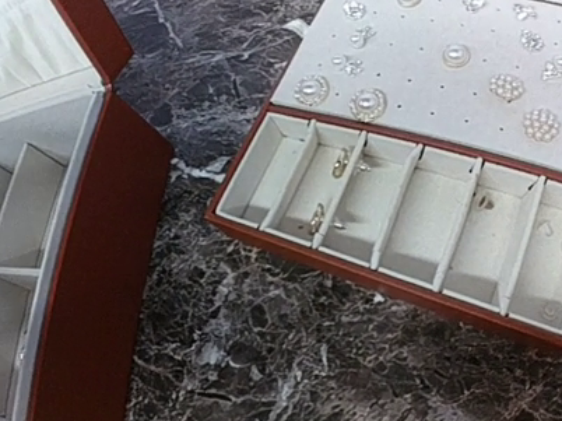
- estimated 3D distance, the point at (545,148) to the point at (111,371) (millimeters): 208
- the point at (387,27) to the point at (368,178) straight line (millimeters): 74
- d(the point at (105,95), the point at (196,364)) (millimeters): 132
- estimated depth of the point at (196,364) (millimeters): 205
